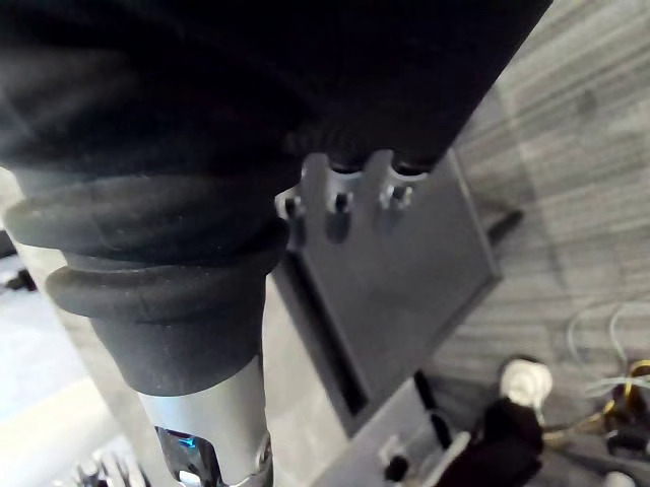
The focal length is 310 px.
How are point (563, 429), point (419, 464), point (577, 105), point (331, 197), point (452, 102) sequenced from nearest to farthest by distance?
1. point (452, 102)
2. point (331, 197)
3. point (577, 105)
4. point (563, 429)
5. point (419, 464)

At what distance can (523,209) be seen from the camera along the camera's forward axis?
612 mm

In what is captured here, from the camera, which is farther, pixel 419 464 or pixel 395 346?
pixel 419 464

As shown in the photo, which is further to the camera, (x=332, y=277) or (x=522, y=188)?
(x=522, y=188)

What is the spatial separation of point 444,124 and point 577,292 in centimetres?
71.5

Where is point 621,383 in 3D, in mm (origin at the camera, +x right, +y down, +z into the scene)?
(617, 259, 615)

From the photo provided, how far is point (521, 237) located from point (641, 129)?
254 mm

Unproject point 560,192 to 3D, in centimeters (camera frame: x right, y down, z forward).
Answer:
(43.6, -11.5, 55.3)

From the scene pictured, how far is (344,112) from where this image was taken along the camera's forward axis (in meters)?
0.067

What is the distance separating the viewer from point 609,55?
1.403 ft

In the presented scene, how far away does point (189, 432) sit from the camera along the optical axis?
0.070 m

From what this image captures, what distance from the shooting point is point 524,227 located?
62.5 cm

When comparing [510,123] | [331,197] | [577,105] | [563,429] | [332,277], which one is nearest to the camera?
[331,197]

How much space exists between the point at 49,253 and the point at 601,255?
76.8cm

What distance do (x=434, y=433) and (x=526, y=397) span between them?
1.214 feet

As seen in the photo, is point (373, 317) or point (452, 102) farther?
point (373, 317)

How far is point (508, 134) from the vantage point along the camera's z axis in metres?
0.572

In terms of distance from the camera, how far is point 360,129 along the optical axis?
77mm

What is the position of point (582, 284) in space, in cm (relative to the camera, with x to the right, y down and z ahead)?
(51.1, 5.5, 59.3)

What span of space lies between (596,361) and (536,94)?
0.548 m

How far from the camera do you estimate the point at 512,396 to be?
0.744 meters

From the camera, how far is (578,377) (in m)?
0.677

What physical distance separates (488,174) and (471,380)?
62.1cm
